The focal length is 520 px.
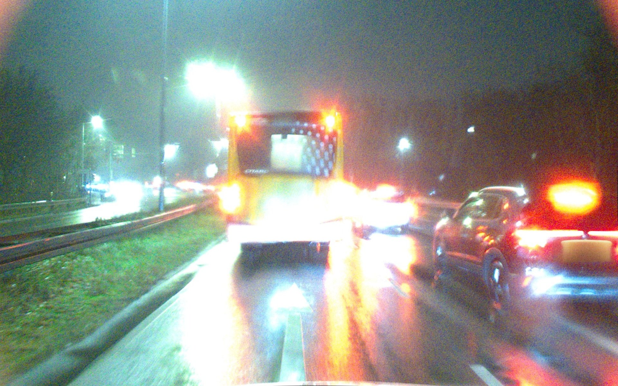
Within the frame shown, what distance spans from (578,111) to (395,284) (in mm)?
17737

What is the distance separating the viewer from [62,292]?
7.21 m

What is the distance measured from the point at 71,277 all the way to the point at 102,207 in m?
3.91

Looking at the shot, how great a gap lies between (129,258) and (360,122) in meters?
49.8

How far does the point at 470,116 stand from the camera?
4873 centimetres

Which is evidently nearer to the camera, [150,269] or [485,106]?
[150,269]

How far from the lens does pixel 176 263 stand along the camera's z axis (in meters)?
10.3

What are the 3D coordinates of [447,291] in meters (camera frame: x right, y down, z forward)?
(2.03, 1.48, 7.89)

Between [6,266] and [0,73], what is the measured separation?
28465mm

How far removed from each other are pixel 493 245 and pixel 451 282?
2.08 metres

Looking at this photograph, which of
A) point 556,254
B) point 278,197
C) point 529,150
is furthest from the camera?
point 529,150

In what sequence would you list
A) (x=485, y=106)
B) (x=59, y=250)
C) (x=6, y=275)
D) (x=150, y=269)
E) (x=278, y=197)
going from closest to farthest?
(x=6, y=275)
(x=59, y=250)
(x=150, y=269)
(x=278, y=197)
(x=485, y=106)

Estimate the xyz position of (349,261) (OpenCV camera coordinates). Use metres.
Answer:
(0.76, 1.45, 11.12)

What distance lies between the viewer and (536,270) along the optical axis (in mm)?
6013

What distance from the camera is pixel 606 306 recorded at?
6.73 m

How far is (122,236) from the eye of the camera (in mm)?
10731

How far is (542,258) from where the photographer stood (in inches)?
240

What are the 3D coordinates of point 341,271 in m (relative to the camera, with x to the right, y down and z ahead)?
(0.53, 1.49, 9.91)

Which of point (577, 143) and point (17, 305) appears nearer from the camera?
point (17, 305)

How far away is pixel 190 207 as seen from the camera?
65.6 ft

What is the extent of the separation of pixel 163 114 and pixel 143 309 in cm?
1009

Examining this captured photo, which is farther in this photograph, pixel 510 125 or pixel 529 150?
pixel 510 125

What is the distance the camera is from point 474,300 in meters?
6.91
